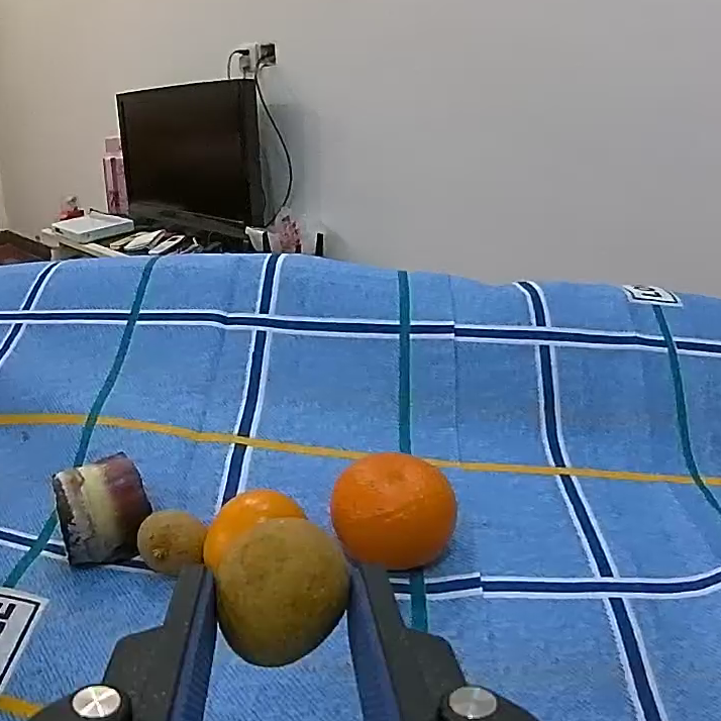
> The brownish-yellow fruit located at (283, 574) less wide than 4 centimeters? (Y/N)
Y
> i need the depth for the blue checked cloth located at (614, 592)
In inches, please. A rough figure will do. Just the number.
8
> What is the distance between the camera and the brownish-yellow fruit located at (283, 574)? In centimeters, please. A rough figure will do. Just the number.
11
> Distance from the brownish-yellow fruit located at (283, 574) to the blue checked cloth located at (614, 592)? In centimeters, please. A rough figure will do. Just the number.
16
